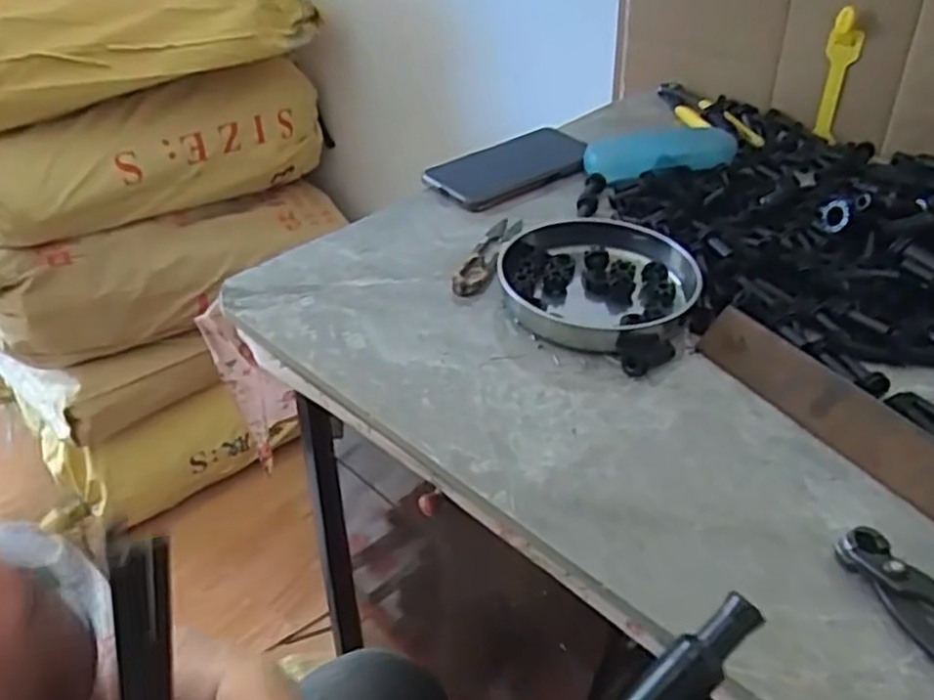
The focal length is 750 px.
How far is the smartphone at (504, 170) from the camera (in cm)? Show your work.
Edge pixels: (443, 193), (585, 143)
True size across the line of sight ≈ 14.1 cm
Size in pixels = sqrt((585 - 443)^2 + (193 - 143)^2) = 151 px
Depth = focal length * true size / size in pixels = 750 * 14.1 / 151 = 70.0 cm
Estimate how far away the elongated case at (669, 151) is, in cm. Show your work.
Edge pixels: (582, 164), (736, 141)
True size across the line of sight ≈ 15.0 cm
Size in pixels = sqrt((736 - 582)^2 + (164 - 141)^2) = 156 px
Depth = focal length * true size / size in pixels = 750 * 15.0 / 156 = 72.1 cm
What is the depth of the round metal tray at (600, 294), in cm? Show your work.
Edge pixels: (497, 273), (703, 289)
True size across the line of sight ≈ 15.0 cm
Size in pixels = sqrt((703 - 497)^2 + (289 - 273)^2) = 207 px
Depth = focal length * true size / size in pixels = 750 * 15.0 / 207 = 54.3 cm
